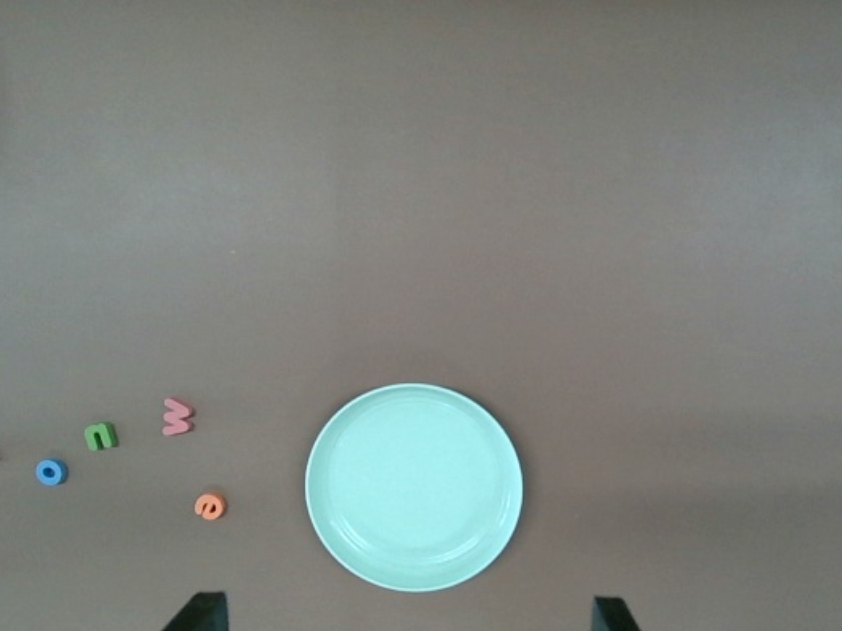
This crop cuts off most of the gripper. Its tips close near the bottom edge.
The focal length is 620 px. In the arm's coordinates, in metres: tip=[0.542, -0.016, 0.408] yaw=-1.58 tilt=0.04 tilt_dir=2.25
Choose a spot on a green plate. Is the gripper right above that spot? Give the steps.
Green plate: at (416, 488)
Going straight down, the gripper lands at: (453, 391)
Offset right in the picture ~ -0.036 m
Offset up in the picture ~ -0.095 m
Picture right, in the arm's axes = (cos(yaw), sin(yaw)) = (cos(-1.58), sin(-1.58)) = (-0.009, -1.000)
Picture up, in the arm's axes = (-sin(yaw), cos(yaw)) = (1.000, -0.009)
Move = offset right * picture right + offset up * picture up = -0.036 * (-0.009, -1.000) + (-0.095) * (1.000, -0.009) = (-0.095, 0.037) m
Goal = tip + move = (0.542, -0.016) + (-0.095, 0.037) = (0.447, 0.021) m
Length of the move = sqrt((-0.095)**2 + 0.037**2) = 0.102 m
Lined up (within 0.02 m)? 0.102 >= 0.02, so no
